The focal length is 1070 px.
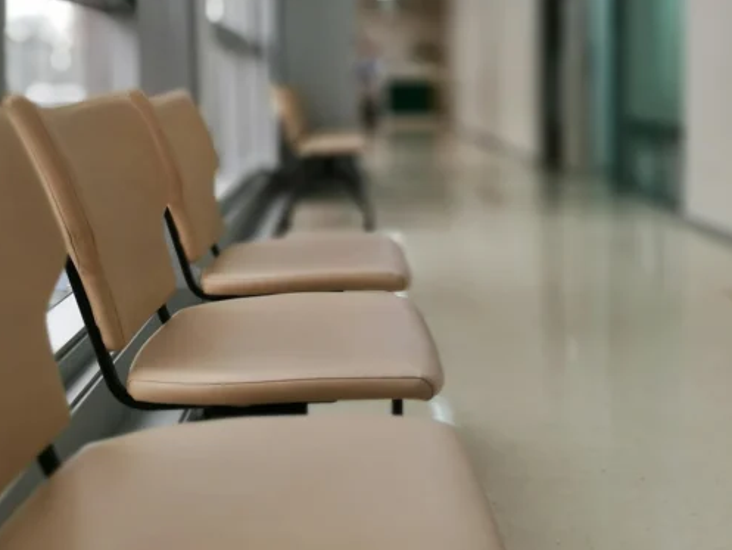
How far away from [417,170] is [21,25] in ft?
28.1

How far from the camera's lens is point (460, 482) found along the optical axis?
1.17 metres

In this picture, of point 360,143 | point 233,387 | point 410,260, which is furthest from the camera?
point 360,143

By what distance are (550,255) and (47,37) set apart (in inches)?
123

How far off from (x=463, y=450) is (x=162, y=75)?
9.49 ft

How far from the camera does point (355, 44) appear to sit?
8672mm

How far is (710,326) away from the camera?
3748mm

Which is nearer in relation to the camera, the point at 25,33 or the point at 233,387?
the point at 233,387

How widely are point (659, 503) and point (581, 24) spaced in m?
8.56

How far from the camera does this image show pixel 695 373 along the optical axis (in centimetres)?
315

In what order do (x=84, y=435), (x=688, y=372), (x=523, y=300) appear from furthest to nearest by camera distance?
(x=523, y=300) > (x=688, y=372) > (x=84, y=435)

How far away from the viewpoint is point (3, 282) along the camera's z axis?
1.14m

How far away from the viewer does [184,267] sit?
7.93ft

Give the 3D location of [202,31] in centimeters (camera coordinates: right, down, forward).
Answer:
(-64, -95, 415)

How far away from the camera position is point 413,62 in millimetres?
25149

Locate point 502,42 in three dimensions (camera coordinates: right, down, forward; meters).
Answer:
(1.78, -3.02, 14.04)

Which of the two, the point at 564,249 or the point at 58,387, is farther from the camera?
the point at 564,249

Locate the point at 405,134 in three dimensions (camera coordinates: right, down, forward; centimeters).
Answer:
(69, -243, 1871)

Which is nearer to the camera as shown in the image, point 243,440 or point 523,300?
point 243,440

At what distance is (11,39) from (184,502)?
1664mm

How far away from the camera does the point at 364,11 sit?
24.3m

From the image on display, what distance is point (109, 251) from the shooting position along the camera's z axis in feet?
5.43

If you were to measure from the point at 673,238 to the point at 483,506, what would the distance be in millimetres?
5070
